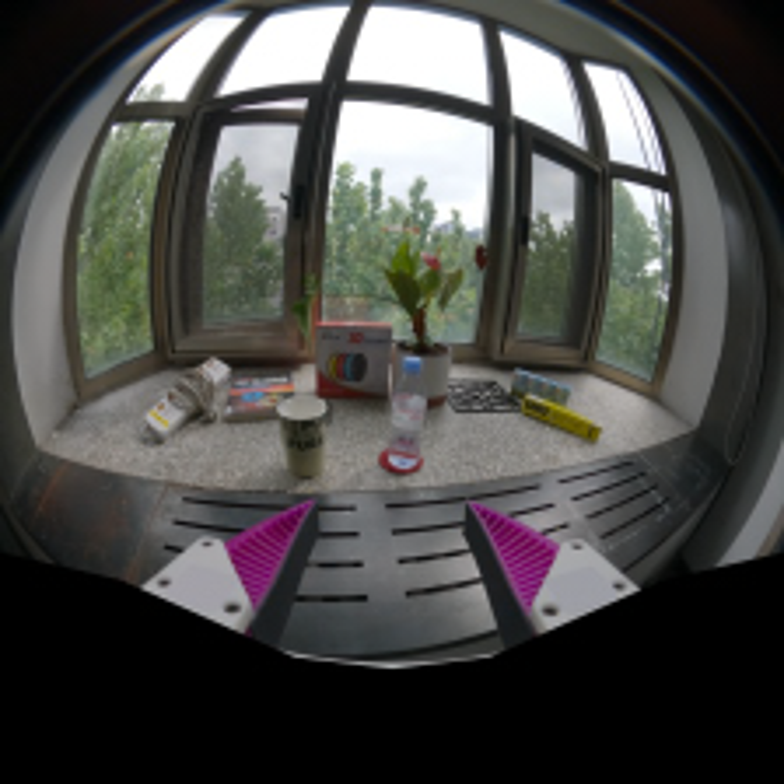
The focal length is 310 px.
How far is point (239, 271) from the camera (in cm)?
96.5
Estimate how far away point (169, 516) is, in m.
0.386
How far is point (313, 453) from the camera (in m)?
0.527
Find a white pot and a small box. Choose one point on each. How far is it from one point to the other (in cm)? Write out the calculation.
White pot: pixel (435, 365), depth ≈ 81.0 cm
Small box: pixel (351, 358), depth ≈ 83.7 cm
Difference across the image ≈ 22.8 cm
Depth difference = 83.7 - 81.0 = 2.7 cm
Distance = sqrt(difference across the image^2 + depth difference^2) = sqrt(22.8^2 + 2.7^2) = 23.0 cm
